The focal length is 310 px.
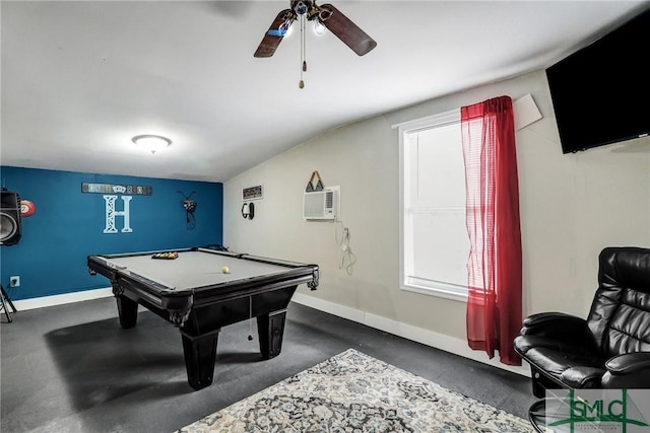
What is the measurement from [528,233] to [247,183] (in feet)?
14.5

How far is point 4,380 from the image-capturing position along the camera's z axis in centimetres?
241

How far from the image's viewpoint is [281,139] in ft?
14.0

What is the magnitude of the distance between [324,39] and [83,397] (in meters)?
3.04

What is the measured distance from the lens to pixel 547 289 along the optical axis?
97.0 inches

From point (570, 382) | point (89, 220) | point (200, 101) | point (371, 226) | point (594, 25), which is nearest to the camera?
point (570, 382)

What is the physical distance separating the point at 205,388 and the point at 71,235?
12.4ft

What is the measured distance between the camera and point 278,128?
12.5ft

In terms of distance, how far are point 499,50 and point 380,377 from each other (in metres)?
2.61

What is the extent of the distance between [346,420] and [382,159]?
8.52 ft

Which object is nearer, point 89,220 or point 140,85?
point 140,85

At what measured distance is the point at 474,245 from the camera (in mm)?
2779

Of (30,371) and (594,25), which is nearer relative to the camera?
(594,25)

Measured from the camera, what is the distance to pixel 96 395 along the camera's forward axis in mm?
2229

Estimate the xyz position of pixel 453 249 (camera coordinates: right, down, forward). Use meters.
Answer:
(1.30, 0.34, 3.16)

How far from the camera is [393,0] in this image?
5.90 ft

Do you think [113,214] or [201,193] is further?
[201,193]

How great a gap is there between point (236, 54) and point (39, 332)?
3.71 m

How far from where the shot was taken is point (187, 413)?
2.04m

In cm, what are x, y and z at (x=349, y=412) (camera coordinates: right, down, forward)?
(16, 128, 204)

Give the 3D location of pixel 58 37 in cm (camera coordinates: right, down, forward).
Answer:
(-166, -112, 194)

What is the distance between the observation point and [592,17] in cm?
188

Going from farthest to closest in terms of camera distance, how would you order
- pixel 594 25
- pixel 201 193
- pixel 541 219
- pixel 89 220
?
pixel 201 193 → pixel 89 220 → pixel 541 219 → pixel 594 25
